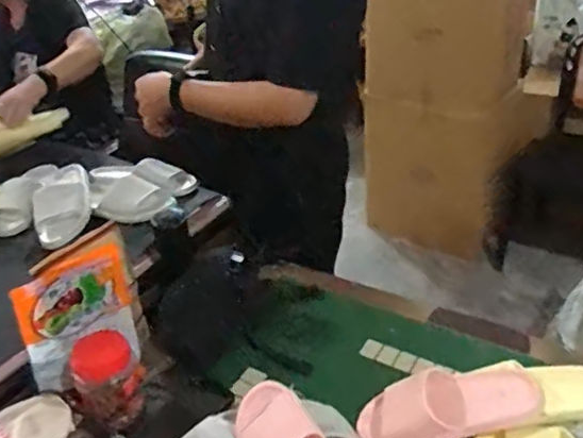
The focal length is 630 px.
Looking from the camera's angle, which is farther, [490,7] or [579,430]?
[490,7]

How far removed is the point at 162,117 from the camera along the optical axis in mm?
1189

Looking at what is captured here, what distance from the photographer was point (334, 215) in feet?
4.69

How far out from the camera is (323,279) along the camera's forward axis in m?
1.23

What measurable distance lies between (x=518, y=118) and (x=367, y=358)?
1370mm

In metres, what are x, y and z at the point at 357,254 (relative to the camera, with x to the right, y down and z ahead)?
(0.264, 0.136, 2.521)

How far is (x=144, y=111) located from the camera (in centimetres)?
115.1

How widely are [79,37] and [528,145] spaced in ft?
4.92

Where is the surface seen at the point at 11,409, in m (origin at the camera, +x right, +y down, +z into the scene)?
(-0.407, 0.274, 0.930)

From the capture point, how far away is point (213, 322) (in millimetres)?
1114

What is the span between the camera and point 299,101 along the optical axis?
3.515 feet

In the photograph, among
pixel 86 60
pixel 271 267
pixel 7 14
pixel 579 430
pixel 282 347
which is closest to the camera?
pixel 579 430

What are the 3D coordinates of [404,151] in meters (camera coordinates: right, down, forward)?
(0.422, -0.257, 2.332)

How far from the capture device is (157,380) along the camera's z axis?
1.03 m

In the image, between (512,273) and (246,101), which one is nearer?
(246,101)

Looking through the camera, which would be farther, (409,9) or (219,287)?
(409,9)

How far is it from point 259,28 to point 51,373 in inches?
28.25

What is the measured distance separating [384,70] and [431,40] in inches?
7.57

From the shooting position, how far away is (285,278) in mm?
1212

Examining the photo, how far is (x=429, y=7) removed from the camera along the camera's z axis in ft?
6.82

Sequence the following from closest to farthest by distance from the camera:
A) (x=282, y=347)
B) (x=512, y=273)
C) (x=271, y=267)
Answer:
(x=282, y=347)
(x=271, y=267)
(x=512, y=273)

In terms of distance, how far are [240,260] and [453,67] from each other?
4.396 ft

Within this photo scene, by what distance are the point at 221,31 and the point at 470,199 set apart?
1.40 metres
